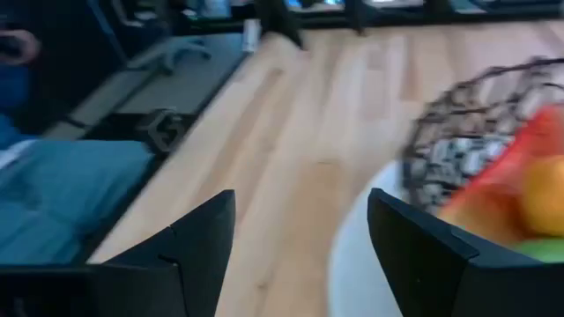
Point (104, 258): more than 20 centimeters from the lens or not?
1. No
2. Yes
2
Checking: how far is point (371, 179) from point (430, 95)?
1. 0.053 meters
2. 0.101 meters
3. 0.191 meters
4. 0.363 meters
3
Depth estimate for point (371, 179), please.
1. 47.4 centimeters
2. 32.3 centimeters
2
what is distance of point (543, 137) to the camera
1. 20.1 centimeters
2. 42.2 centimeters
1
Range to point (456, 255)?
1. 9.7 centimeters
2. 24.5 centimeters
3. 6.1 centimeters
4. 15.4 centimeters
3
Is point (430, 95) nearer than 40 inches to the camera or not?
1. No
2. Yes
2
